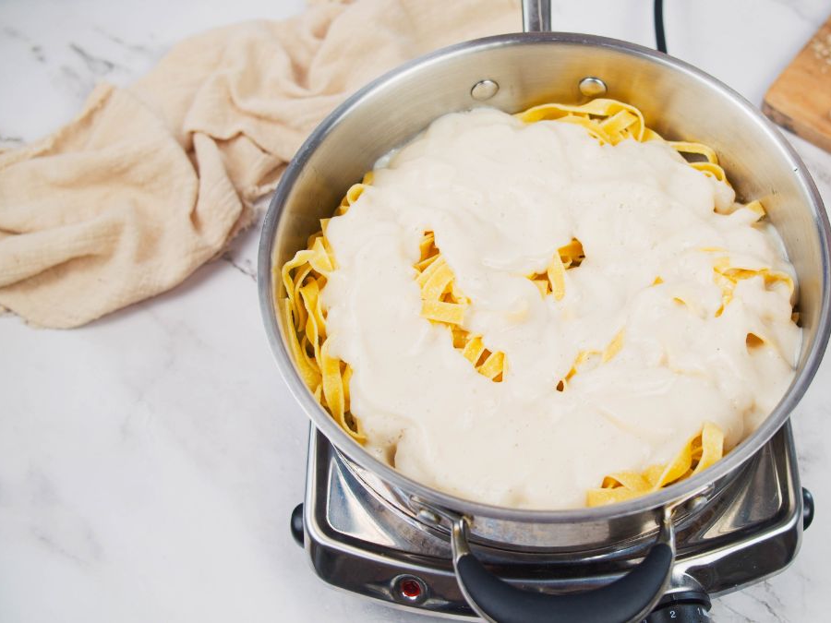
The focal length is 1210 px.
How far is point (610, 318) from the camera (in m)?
0.618
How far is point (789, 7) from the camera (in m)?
0.877
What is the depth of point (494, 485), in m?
0.566
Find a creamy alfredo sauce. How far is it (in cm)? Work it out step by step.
Location: (543, 338)
Edge pixels: (327, 292), (799, 329)
Apparent span = √((799 - 327)² + (329 - 292)²) = 473 px
Actual span ≈ 24.0 cm
Distance from the camera = focal length × actual span / apparent span = 1210 × 24.0 / 473 = 61.4 cm
